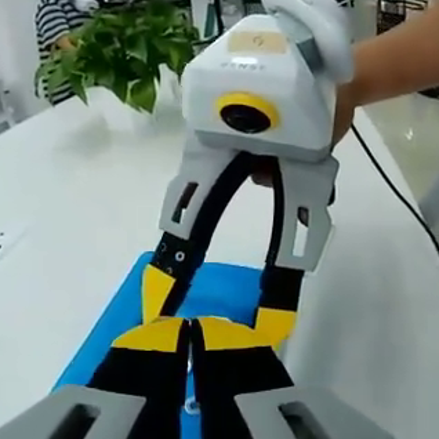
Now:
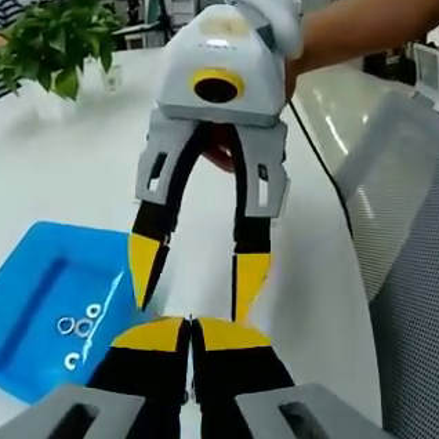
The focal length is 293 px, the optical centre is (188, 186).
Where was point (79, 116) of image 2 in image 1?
[153, 130]
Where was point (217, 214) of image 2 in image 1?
hidden
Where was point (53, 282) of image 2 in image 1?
hidden
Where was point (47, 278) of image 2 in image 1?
hidden
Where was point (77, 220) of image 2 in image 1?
hidden
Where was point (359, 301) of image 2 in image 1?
out of view
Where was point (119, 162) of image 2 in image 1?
hidden
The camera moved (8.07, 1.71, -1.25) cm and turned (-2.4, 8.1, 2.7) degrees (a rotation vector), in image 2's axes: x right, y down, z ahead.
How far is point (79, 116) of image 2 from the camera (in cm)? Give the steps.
In image 1: (153, 130)
Lens distortion: too large to triangulate
Estimated depth ≈ 69.7 cm
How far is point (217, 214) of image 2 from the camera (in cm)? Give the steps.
In image 1: hidden, so can't triangulate
Estimated depth ≈ 35.4 cm
